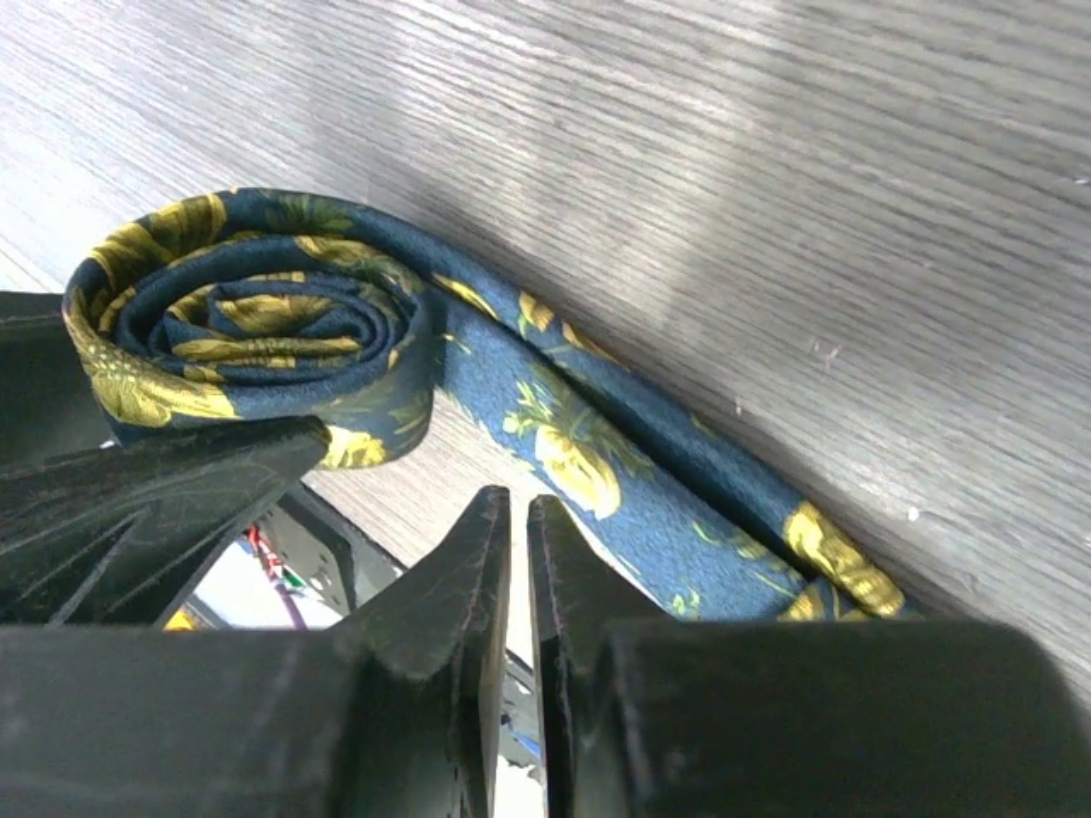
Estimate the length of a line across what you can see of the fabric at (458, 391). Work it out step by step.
Actual size ≈ 14.0 cm
Edge pixels: (76, 271), (803, 499)
Size in the image = √((803 - 76)² + (499 - 271)²) = 762 px
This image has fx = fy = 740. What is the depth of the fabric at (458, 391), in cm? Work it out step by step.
Depth = focal length × actual size / size in the image = 740 × 14.0 / 762 = 13.6 cm
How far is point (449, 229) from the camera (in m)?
0.163
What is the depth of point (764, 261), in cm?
11.7
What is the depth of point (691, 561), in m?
0.143
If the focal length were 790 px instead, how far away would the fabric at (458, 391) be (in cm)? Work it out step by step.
Depth = focal length × actual size / size in the image = 790 × 14.0 / 762 = 14.5 cm
